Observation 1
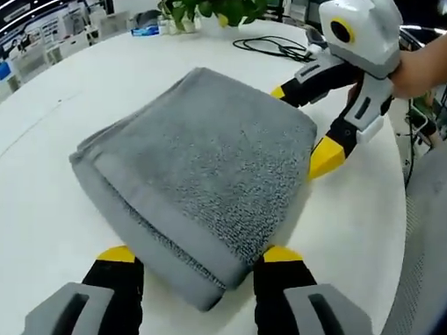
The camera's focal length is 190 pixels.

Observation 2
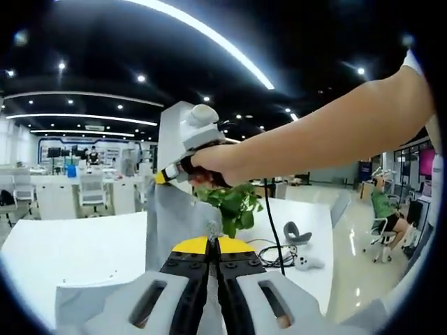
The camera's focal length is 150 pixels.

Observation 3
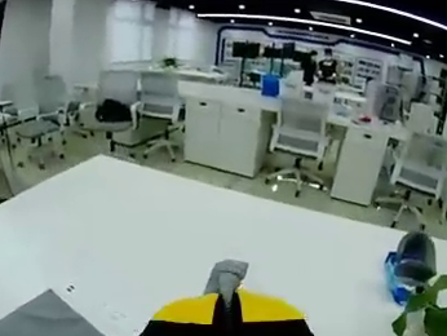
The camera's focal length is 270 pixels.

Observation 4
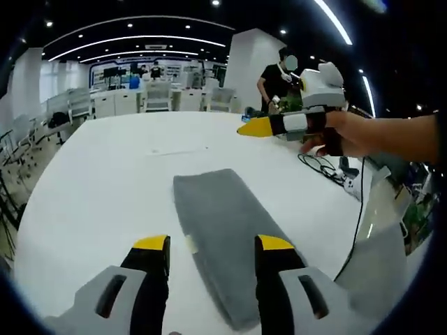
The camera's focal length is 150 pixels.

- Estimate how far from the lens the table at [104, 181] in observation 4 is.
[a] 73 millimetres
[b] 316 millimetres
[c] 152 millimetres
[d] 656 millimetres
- [b]
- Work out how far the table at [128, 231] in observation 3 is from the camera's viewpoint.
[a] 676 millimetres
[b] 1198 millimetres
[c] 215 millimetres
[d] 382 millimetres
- [a]
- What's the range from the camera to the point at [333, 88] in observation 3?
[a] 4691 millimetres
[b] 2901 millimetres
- [b]
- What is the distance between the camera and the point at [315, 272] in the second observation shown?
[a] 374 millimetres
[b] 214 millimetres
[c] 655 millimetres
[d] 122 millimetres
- [a]
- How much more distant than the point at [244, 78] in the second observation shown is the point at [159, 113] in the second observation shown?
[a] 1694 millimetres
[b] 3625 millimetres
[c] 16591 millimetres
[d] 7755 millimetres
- [a]
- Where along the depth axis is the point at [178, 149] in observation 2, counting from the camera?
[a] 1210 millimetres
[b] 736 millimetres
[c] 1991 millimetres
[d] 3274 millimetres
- [d]
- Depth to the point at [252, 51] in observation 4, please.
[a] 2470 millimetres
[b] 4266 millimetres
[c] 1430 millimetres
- [a]
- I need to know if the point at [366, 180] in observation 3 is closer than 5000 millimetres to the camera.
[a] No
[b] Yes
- [b]
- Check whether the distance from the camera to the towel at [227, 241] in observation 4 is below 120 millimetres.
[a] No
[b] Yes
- [a]
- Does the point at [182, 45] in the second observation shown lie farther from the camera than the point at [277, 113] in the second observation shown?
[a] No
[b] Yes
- [a]
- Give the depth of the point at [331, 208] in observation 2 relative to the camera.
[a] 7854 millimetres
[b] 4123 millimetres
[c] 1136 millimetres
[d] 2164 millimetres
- [c]
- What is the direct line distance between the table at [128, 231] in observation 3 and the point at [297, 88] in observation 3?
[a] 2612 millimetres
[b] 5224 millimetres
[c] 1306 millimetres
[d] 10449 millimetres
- [a]
